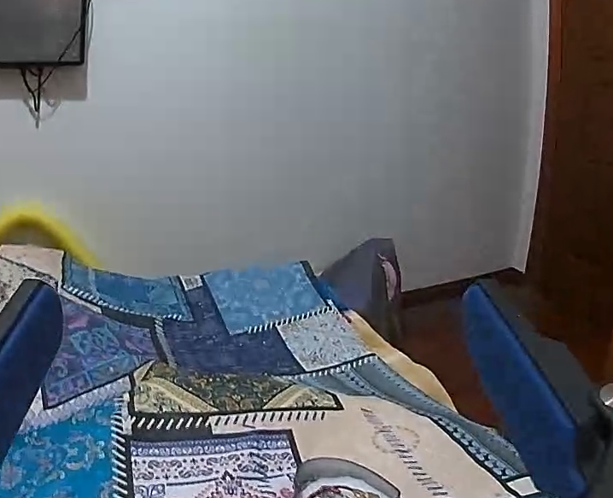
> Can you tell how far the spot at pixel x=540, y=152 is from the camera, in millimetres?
About 2181 mm
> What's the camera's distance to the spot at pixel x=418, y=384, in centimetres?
About 79.8 cm
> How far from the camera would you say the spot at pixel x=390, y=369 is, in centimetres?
About 83.1 cm
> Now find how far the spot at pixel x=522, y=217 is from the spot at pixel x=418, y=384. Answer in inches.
About 70.5 in
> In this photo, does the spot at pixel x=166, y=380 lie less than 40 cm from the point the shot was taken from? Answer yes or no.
No
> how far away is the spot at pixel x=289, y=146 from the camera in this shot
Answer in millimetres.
About 1737 mm
